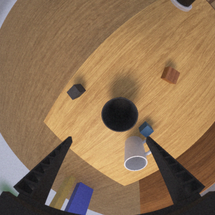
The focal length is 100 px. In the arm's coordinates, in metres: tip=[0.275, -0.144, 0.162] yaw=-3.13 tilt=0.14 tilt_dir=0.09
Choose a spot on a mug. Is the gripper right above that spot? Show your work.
Mug: pixel (133, 151)
Going straight down, the gripper lands at: (118, 103)
Error right in the picture ≈ 0.052 m
Error up in the picture ≈ -0.115 m
Picture right, in the arm's axes = (cos(yaw), sin(yaw)) = (cos(-3.13), sin(-3.13)) = (-1.000, -0.012)
Picture up, in the arm's axes = (-sin(yaw), cos(yaw)) = (0.012, -1.000)
Move = error right · picture right + error up · picture up = 0.052 · (-1.000, -0.012) + (-0.115) · (0.012, -1.000) = (-0.053, 0.114) m
Target = tip + move = (0.275, -0.144) + (-0.053, 0.114) = (0.222, -0.030) m
Length of the move = √((-0.053)² + 0.114²) = 0.126 m
Lined up (within 0.02 m)? 0.126 ≥ 0.02, so no
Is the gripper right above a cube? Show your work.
Cube: pixel (170, 75)
Going straight down, the gripper lands at: (118, 103)
Error right in the picture ≈ 0.144 m
Error up in the picture ≈ 0.091 m
Picture right, in the arm's axes = (cos(yaw), sin(yaw)) = (cos(-3.13), sin(-3.13)) = (-1.000, -0.012)
Picture up, in the arm's axes = (-sin(yaw), cos(yaw)) = (0.012, -1.000)
Move = error right · picture right + error up · picture up = 0.144 · (-1.000, -0.012) + 0.091 · (0.012, -1.000) = (-0.143, -0.093) m
Target = tip + move = (0.275, -0.144) + (-0.143, -0.093) = (0.132, -0.237) m
Length of the move = √((-0.143)² + (-0.093)²) = 0.171 m
Lined up (within 0.02 m)? 0.171 ≥ 0.02, so no
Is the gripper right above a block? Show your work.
Block: pixel (146, 129)
Going straight down, the gripper lands at: (118, 103)
Error right in the picture ≈ 0.088 m
Error up in the picture ≈ -0.071 m
Picture right, in the arm's axes = (cos(yaw), sin(yaw)) = (cos(-3.13), sin(-3.13)) = (-1.000, -0.012)
Picture up, in the arm's axes = (-sin(yaw), cos(yaw)) = (0.012, -1.000)
Move = error right · picture right + error up · picture up = 0.088 · (-1.000, -0.012) + (-0.071) · (0.012, -1.000) = (-0.089, 0.070) m
Target = tip + move = (0.275, -0.144) + (-0.089, 0.070) = (0.186, -0.074) m
Length of the move = √((-0.089)² + 0.070²) = 0.113 m
Lined up (within 0.02 m)? 0.113 ≥ 0.02, so no
